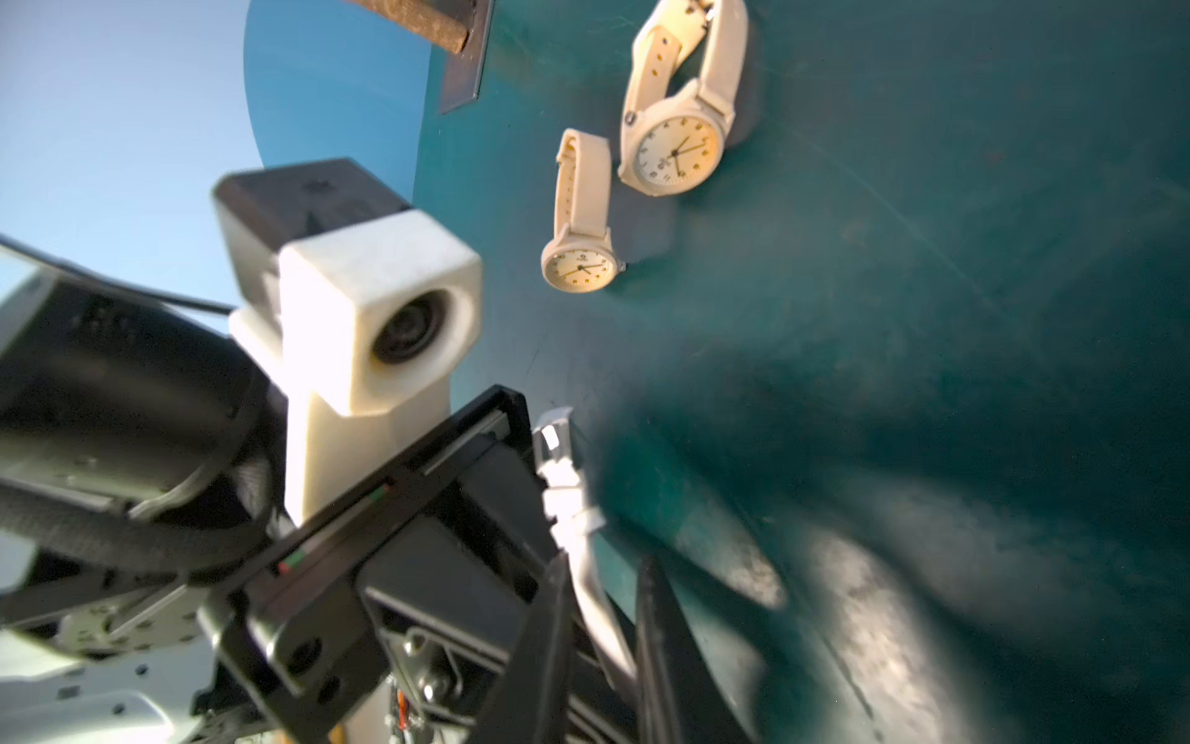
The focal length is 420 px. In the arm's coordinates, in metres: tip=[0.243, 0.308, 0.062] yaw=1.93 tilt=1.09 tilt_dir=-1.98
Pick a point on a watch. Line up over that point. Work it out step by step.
Watch: at (675, 130)
Where the gripper would land: (743, 552)
Error right in the image ≈ -0.002 m
Error up in the image ≈ 0.126 m
Image right, in the arm's axes = (cos(yaw), sin(yaw)) = (cos(1.93), sin(1.93)) = (-0.352, 0.936)
Image up, in the arm's axes = (-sin(yaw), cos(yaw)) = (-0.936, -0.352)
Move = error right · image right + error up · image up = -0.002 · (-0.352, 0.936) + 0.126 · (-0.936, -0.352) = (-0.117, -0.046) m
Target = tip + move = (0.243, 0.308) + (-0.117, -0.046) = (0.126, 0.262) m
Length of the move = √((-0.117)² + (-0.046)²) = 0.126 m
Already lined up (within 0.02 m)? 0.126 ≥ 0.02, so no
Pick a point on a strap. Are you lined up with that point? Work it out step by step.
Strap: at (584, 153)
Where the gripper would land: (743, 552)
Error right in the image ≈ -0.037 m
Error up in the image ≈ 0.132 m
Image right, in the arm's axes = (cos(yaw), sin(yaw)) = (cos(1.93), sin(1.93)) = (-0.352, 0.936)
Image up, in the arm's axes = (-sin(yaw), cos(yaw)) = (-0.936, -0.352)
Move = error right · image right + error up · image up = -0.037 · (-0.352, 0.936) + 0.132 · (-0.936, -0.352) = (-0.111, -0.081) m
Target = tip + move = (0.243, 0.308) + (-0.111, -0.081) = (0.132, 0.227) m
Length of the move = √((-0.111)² + (-0.081)²) = 0.137 m
Lined up (within 0.02 m)? 0.137 ≥ 0.02, so no
